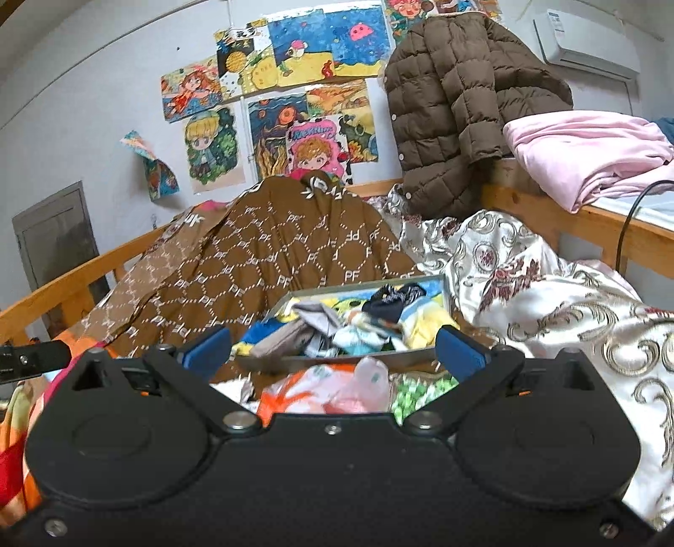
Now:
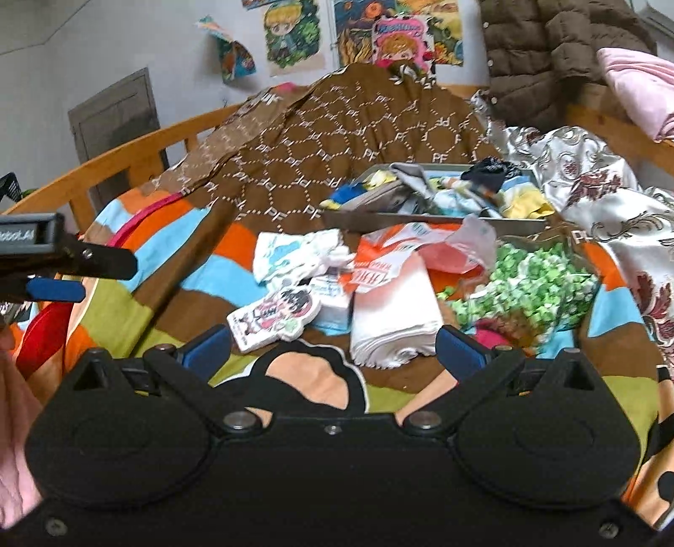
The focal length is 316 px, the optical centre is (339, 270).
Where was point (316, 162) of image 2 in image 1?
[229, 299]
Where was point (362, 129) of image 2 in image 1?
[274, 255]
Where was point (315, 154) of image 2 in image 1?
[227, 290]
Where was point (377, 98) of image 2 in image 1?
[288, 218]
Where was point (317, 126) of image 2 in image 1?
[230, 256]
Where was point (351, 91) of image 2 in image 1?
[263, 212]
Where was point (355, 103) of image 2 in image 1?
[267, 226]
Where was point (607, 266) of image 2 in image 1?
hidden
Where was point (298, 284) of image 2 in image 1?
hidden
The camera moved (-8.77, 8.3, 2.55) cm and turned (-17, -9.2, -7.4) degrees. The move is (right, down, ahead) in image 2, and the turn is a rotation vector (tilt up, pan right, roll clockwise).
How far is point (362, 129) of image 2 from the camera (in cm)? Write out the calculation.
In image 1: (274, 255)
Lens distortion: too large to triangulate
Estimated depth ~ 84.6 cm
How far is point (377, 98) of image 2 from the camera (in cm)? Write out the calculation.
In image 1: (288, 218)
Lens distortion: too large to triangulate
Estimated depth ~ 91.3 cm
